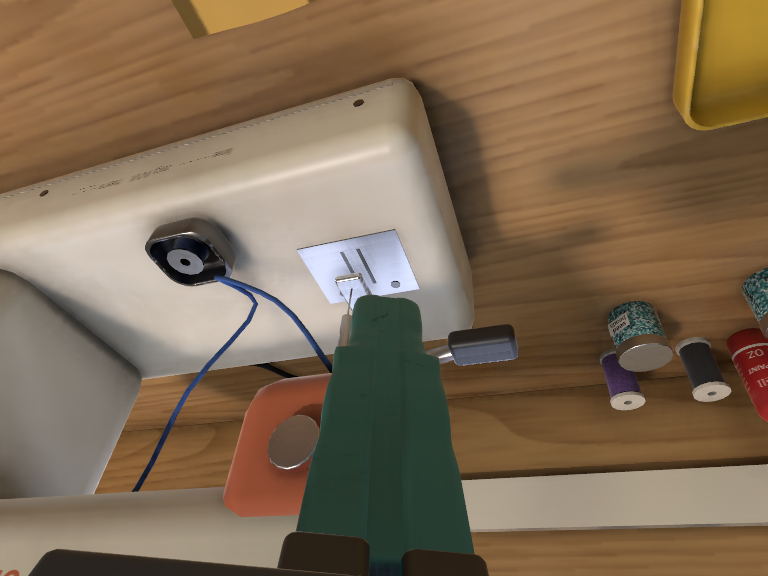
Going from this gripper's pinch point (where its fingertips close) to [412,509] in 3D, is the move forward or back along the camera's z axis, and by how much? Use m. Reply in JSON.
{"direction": "back", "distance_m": 0.088}

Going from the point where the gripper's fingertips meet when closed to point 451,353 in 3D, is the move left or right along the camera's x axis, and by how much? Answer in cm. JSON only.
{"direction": "right", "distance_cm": 3.1}

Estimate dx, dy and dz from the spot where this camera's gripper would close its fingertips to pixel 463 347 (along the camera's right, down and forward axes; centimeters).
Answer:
(3.5, 1.6, 5.3)

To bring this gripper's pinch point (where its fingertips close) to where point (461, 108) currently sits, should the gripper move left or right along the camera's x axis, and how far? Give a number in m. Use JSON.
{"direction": "right", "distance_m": 0.045}

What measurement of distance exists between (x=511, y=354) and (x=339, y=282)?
10.2cm

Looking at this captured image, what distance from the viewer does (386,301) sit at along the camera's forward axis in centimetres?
16.0

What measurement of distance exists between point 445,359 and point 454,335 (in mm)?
14

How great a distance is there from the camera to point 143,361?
394 millimetres

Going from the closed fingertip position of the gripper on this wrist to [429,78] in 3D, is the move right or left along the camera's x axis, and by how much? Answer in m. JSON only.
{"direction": "right", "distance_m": 0.025}

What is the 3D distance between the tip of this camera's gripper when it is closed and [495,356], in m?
0.078

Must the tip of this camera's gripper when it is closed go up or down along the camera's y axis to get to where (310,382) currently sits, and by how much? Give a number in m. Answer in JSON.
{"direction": "down", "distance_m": 0.030}

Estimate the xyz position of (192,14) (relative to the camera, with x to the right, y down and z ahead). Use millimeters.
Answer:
(-101, -144, 259)

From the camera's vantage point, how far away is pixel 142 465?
2.035 ft

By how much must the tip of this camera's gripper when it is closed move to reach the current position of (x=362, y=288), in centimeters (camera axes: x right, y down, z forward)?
(-1.2, -1.0, 10.8)

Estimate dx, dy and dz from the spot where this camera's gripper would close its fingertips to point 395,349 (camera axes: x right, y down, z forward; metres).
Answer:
(0.003, 0.006, -0.037)

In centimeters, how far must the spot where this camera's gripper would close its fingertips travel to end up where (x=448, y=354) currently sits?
7.1

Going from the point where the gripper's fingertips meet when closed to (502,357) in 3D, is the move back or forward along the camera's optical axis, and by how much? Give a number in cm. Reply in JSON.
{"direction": "forward", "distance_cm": 5.6}

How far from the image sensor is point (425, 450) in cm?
9.4

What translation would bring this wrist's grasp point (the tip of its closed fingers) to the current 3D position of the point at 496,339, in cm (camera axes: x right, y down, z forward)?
(4.9, 1.2, 4.8)

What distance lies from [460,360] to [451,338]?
12 mm
